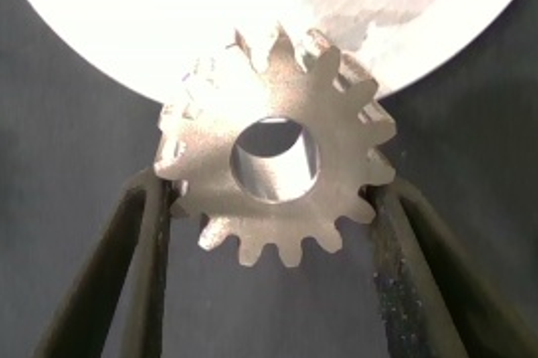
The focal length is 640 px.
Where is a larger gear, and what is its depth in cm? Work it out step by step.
Pixel: (273, 198)
Edge pixels: (203, 214), (365, 72)
Apparent span = √((365 - 203)² + (214 - 72)²) = 215 px
True span ≈ 3.7 cm
Depth = focal length × true span / apparent span = 640 × 3.7 / 215 = 11.0 cm
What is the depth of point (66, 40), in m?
0.161
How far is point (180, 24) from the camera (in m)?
0.157
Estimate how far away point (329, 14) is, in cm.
15.3
